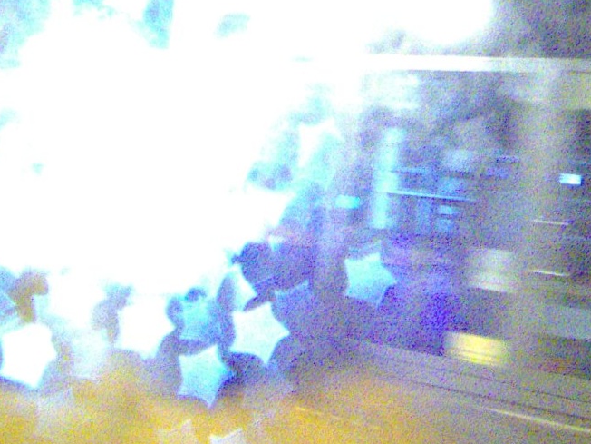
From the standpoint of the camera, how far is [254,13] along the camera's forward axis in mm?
7776

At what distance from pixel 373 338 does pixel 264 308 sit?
1.81 feet

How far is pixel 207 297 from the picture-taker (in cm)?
220

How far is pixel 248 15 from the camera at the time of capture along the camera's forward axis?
781cm

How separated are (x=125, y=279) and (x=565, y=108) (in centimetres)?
509

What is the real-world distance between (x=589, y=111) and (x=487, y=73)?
2.64 feet

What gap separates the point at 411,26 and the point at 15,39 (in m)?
4.38

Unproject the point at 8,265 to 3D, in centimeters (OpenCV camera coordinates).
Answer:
(-66, 10, 202)

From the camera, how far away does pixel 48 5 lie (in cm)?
894

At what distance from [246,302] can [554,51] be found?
4909 millimetres

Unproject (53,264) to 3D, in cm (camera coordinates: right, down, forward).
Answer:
(-56, 10, 203)

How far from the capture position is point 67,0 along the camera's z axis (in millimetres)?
8864

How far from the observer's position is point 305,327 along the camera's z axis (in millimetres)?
2678

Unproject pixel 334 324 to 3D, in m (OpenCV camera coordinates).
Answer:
(0.12, 0.30, 2.71)

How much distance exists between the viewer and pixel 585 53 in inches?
255

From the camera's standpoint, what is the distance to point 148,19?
8211mm

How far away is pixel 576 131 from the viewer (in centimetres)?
646
